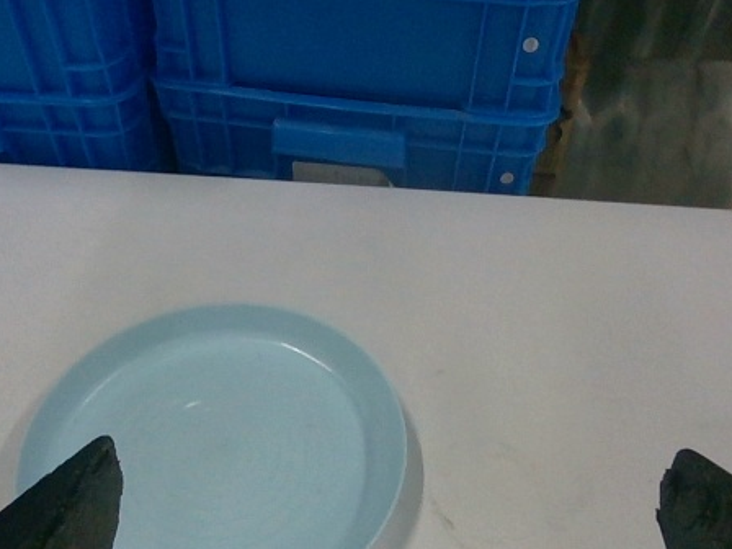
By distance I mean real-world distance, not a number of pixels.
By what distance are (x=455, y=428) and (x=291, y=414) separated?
0.087m

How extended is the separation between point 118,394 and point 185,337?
0.049 meters

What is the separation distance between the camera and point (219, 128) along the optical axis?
1.756 feet

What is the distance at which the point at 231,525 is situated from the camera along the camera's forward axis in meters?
0.296

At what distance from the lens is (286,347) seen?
0.379m

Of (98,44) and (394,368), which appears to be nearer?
(394,368)

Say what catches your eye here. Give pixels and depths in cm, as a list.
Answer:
- blue tray (214, 456): 32.3 cm

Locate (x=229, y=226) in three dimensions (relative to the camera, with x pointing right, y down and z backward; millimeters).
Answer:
(-98, -34, -466)

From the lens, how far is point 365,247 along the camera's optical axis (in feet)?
1.502

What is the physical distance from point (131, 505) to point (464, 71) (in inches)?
14.40

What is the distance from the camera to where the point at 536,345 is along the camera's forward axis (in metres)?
0.398

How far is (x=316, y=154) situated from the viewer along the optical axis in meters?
0.529

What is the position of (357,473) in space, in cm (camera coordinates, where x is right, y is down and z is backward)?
(-0.5, 9.9, -32.0)

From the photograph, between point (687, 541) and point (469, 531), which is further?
point (469, 531)

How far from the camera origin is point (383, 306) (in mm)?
416

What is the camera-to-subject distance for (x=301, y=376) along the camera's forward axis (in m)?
0.364

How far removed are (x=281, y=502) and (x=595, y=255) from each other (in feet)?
0.920

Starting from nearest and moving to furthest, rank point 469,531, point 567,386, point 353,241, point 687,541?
1. point 687,541
2. point 469,531
3. point 567,386
4. point 353,241
